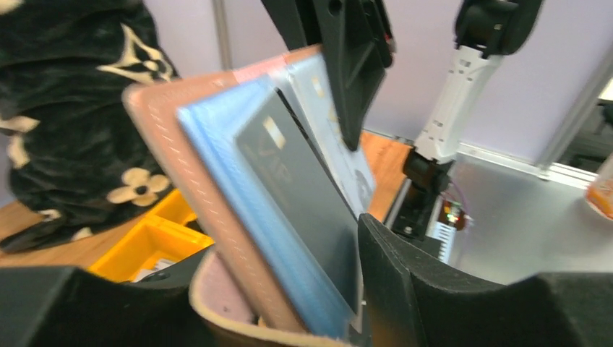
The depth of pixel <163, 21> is 33.3 in.
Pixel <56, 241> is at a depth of 22.6 in.
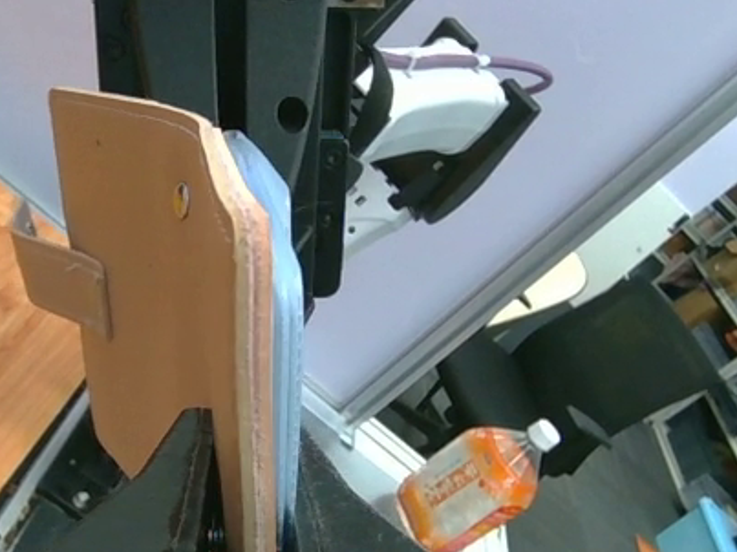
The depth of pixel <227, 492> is 4.4 in.
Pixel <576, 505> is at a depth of 138.7 in.
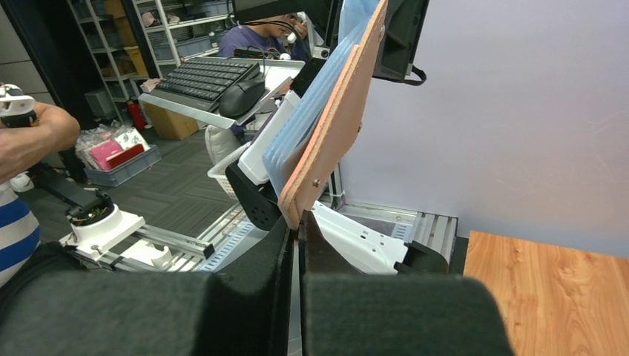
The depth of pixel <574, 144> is 22.2 in.
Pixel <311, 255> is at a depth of 3.5 in.
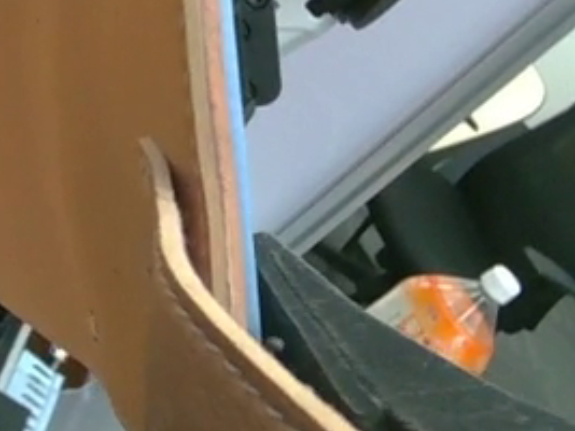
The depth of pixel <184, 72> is 4.6 in.
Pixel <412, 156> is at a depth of 37.3 in.
